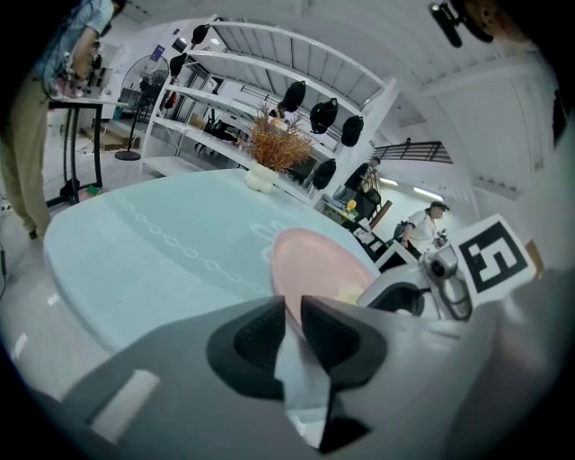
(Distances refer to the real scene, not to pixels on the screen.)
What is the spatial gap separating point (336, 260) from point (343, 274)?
32 mm

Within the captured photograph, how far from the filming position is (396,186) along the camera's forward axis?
4552 millimetres

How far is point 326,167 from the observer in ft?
3.044

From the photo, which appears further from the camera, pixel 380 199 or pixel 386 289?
pixel 380 199

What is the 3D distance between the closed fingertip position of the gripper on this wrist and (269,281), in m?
0.062

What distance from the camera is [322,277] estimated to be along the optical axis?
0.223m

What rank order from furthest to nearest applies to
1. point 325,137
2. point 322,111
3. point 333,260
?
1. point 325,137
2. point 322,111
3. point 333,260

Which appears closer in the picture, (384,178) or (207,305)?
(207,305)

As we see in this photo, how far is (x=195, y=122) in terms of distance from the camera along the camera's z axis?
3695 mm

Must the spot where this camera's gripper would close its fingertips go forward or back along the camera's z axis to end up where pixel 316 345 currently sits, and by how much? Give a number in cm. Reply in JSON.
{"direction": "back", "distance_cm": 2.8}

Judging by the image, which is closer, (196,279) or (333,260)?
(196,279)

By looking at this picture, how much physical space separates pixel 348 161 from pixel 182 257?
1638 millimetres

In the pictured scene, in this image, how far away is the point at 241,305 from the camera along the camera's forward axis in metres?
0.081

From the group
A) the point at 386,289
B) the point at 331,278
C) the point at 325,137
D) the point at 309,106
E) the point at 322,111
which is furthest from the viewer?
the point at 325,137

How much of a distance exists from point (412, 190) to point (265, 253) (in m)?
5.913

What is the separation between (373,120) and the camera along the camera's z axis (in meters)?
1.139

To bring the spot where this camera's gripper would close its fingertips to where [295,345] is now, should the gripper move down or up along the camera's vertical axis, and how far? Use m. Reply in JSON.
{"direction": "down", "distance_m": 0.057}

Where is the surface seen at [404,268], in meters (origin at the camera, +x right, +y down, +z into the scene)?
(0.129, 0.046, 0.124)

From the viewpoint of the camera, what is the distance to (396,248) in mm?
1125

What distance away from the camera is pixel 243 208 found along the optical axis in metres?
0.273

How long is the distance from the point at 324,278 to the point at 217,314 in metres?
0.191

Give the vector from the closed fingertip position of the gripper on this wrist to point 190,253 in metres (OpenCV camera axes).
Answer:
(-0.119, -0.025, 0.018)

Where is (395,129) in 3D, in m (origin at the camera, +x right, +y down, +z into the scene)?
(4.337, -4.066, 4.008)

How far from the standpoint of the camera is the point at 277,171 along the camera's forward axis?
0.407m

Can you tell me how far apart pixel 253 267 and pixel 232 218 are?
0.342ft

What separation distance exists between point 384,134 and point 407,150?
207.9cm

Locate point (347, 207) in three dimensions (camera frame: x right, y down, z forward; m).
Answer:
(0.502, -0.178, 1.147)
